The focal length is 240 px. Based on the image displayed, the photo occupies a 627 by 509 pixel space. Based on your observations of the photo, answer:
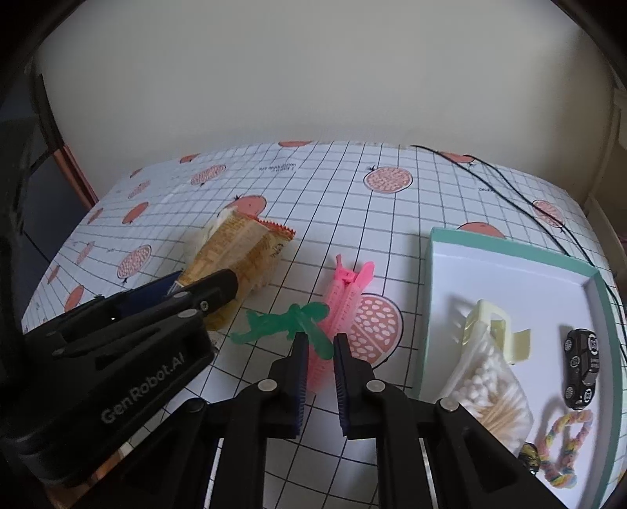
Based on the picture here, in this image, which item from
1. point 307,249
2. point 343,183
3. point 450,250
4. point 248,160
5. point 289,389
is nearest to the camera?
point 289,389

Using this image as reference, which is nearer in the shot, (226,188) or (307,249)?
(307,249)

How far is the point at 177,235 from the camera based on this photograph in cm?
29.0

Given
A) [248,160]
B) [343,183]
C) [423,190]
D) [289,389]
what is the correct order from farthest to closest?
[248,160]
[343,183]
[423,190]
[289,389]

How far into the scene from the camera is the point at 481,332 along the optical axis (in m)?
0.11

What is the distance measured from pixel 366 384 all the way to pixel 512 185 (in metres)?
0.38

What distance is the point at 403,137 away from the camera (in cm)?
36.8

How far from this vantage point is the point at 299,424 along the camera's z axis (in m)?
0.07

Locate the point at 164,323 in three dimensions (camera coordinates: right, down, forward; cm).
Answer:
(-5.0, 1.6, 6.7)

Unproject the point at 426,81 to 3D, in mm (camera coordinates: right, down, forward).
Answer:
(178, -321, 270)

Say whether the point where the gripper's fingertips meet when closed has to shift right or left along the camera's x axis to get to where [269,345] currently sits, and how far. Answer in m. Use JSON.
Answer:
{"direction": "left", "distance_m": 0.038}

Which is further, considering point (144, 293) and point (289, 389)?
point (144, 293)

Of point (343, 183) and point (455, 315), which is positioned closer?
point (455, 315)

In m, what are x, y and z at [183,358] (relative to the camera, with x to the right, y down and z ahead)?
(-0.042, 0.026, 0.064)

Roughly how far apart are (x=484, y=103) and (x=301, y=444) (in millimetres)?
513

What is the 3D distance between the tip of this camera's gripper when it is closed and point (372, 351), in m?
0.06

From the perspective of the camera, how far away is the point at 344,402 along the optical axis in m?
0.08

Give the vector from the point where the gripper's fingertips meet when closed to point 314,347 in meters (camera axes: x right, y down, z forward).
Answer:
(-0.003, 0.003, 0.000)

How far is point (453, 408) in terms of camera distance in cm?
6.3

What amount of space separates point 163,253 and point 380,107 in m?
0.42

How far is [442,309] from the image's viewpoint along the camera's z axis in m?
0.17

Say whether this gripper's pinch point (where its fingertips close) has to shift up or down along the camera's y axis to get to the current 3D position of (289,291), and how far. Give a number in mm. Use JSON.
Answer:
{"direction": "up", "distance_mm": 23}

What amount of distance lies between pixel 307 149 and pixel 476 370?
401 mm

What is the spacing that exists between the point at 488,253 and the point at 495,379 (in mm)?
134

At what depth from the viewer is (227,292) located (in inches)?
5.12

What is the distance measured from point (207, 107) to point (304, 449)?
24.63 inches

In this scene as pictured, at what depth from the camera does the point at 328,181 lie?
305mm
